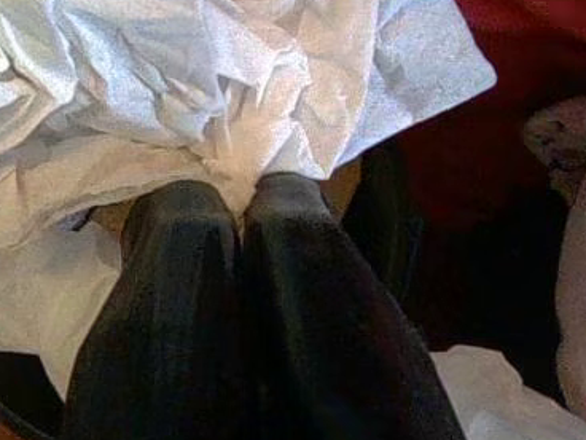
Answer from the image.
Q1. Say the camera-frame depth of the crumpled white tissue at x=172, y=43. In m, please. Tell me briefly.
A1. 0.092 m, roughly.

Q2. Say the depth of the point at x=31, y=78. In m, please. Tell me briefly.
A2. 0.094 m, roughly.

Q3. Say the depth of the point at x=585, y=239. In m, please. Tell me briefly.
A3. 0.341 m, roughly.

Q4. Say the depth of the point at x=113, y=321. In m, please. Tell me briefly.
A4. 0.065 m, roughly.

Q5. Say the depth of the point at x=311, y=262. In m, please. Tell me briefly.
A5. 0.070 m, roughly.

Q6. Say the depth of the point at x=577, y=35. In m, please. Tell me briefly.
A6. 0.277 m, roughly.

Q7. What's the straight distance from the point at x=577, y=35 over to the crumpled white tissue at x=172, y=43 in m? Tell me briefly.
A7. About 0.235 m.

